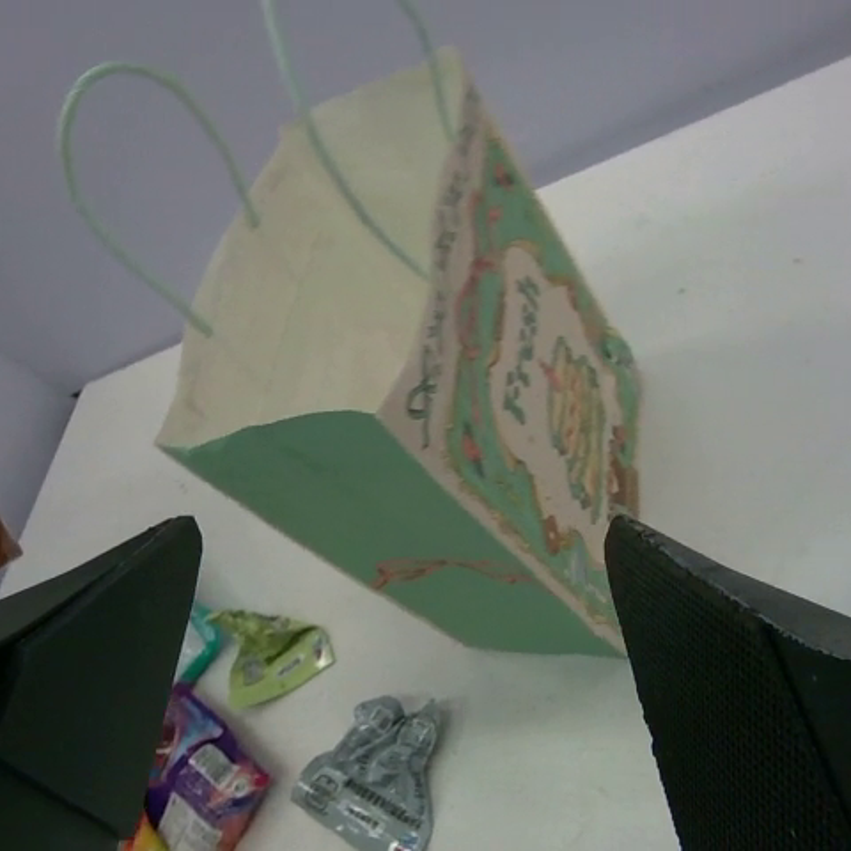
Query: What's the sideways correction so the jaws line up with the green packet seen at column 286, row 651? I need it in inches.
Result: Approximately 3 in left.
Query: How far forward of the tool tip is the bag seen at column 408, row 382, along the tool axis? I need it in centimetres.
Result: Looks like 7 cm.
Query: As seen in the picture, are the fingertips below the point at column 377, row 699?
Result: No.
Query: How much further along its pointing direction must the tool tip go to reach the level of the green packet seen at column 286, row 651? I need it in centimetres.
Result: 13 cm ahead.
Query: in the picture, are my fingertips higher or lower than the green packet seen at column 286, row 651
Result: In the picture, the fingertips appear higher than the green packet seen at column 286, row 651.
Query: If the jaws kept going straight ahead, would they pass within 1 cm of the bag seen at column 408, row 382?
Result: No.
